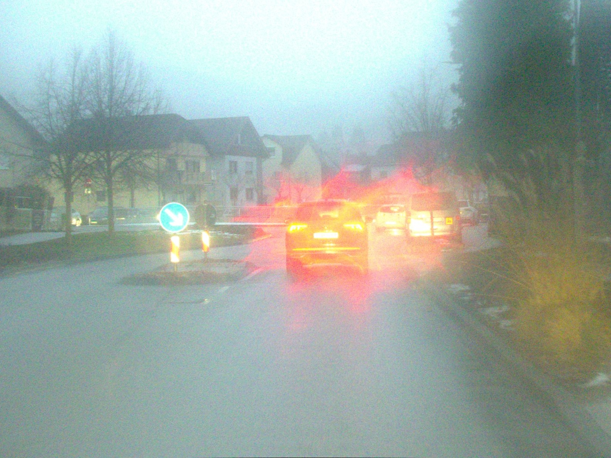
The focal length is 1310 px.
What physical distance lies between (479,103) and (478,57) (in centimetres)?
161

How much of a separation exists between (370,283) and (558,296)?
1496 centimetres

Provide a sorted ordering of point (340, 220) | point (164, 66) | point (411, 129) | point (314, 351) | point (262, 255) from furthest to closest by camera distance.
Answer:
point (411, 129)
point (262, 255)
point (340, 220)
point (164, 66)
point (314, 351)

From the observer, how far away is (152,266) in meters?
26.0

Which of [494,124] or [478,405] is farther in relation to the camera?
[494,124]

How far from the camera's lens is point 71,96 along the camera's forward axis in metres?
47.8

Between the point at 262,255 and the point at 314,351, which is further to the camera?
the point at 262,255

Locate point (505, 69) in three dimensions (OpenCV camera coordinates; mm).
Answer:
(5751, -4570, 37641)

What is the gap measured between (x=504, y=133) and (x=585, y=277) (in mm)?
25263

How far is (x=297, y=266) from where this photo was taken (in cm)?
2752

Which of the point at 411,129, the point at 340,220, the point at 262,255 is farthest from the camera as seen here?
the point at 411,129

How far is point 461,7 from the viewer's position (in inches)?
1527

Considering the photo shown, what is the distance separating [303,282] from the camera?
90.8 feet

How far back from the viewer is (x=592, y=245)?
12916 millimetres

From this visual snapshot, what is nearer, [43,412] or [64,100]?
[43,412]

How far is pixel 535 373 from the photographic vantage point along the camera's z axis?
36.4ft

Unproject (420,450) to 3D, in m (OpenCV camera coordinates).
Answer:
(0.72, 1.39, 8.27)

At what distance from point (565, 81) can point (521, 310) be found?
23.1 m

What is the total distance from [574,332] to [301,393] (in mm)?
2405

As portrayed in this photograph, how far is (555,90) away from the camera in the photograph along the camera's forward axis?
122 feet

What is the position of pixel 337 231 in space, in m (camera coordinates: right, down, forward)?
(0.67, 0.05, 27.67)

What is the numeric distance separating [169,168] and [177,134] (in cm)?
71

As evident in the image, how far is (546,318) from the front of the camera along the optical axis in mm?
12794
